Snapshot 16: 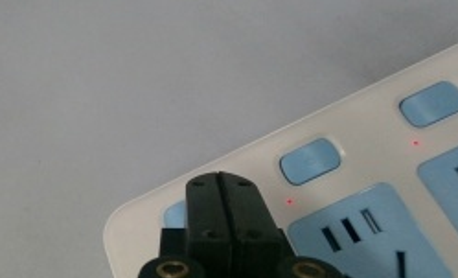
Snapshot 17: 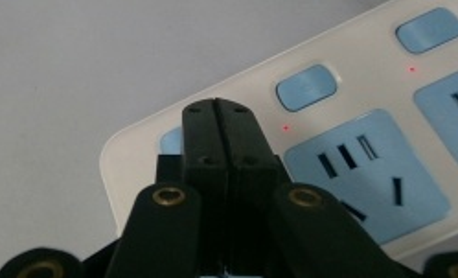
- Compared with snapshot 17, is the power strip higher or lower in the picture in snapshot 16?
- lower
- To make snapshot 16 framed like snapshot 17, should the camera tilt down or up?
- down
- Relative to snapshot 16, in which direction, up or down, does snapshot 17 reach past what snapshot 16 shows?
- down
